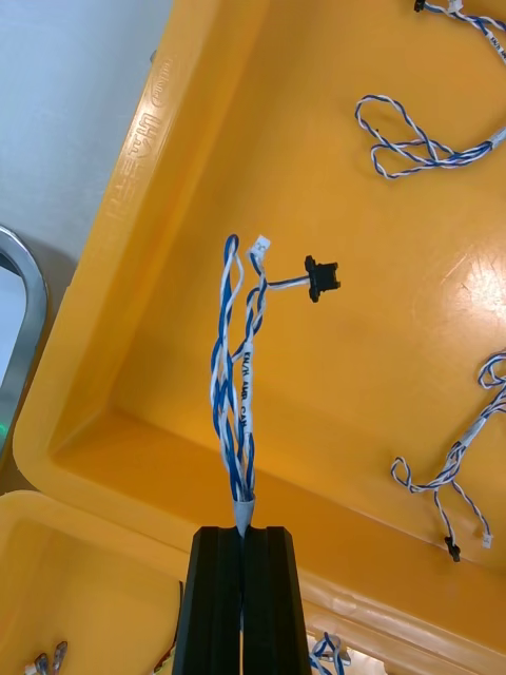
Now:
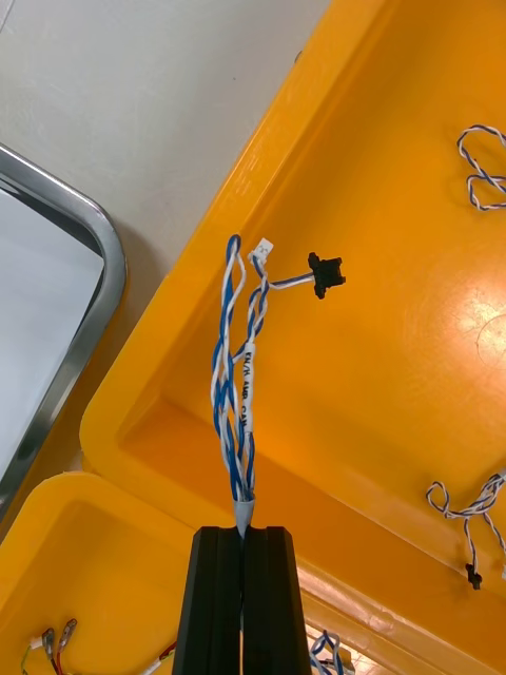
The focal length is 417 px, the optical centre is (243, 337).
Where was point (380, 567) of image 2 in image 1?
[344, 550]
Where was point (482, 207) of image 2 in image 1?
[390, 175]
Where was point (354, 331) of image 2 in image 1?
[288, 317]
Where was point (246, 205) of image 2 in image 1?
[130, 207]
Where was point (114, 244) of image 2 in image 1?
[30, 263]
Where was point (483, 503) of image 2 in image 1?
[449, 472]
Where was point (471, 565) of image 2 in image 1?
[449, 538]
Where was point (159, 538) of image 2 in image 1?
[108, 546]
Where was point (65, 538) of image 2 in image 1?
[43, 560]
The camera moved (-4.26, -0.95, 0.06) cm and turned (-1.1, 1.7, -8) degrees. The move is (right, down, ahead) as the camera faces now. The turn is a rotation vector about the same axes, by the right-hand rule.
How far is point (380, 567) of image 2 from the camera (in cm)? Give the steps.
Same point in image 1: (344, 550)
Lens distortion: small
Corrected for the turn = (344, 550) rotated by (1.1, -1.7, 8) degrees = (301, 550)
Disparity in x = 301 - 380 = -79 px
Pixels from centre = 301 - 243 = 58 px
Depth = (focal length × move right - pixels from centre × move ahead) / disparity = (417 × (-4.26) - 58 × 0.06) / (-79) = (-1776.42 - 3.48) / (-79) = -1779.9 / (-79) = 22.5 cm
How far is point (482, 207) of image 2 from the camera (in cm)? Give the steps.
Same point in image 1: (390, 175)
Lens distortion: small
Corrected for the turn = (390, 175) rotated by (1.1, -1.7, 8) degrees = (399, 189)
Disparity in x = 399 - 482 = -83 px
Pixels from centre = 399 - 243 = 156 px
Depth = (focal length × move right - pixels from centre × move ahead) / disparity = (417 × (-4.26) - 156 × 0.06) / (-83) = (-1776.42 - 9.36) / (-83) = -1785.78 / (-83) = 21.5 cm
